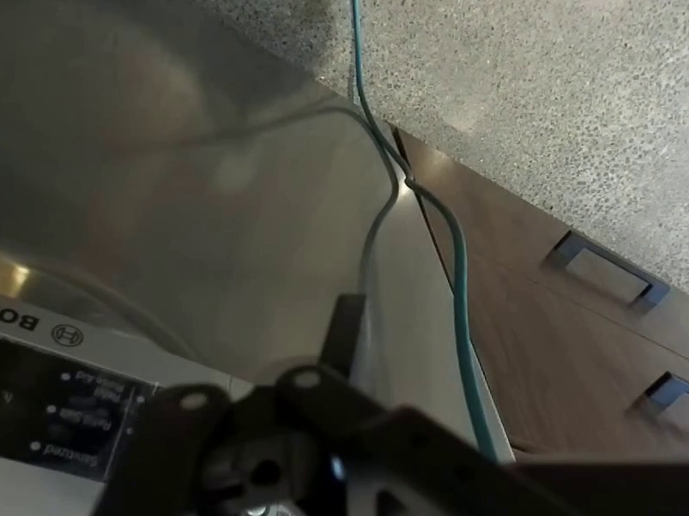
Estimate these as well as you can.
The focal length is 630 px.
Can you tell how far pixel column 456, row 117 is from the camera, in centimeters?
The depth is 99.0cm.
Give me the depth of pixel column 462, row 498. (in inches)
The depth is 3.1in.
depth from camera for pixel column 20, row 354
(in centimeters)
25.1cm.
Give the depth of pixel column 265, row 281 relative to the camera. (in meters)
About 0.413m.
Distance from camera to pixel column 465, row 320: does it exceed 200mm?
Yes
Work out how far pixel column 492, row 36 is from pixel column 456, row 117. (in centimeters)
Roughly 13.4cm in a straight line.
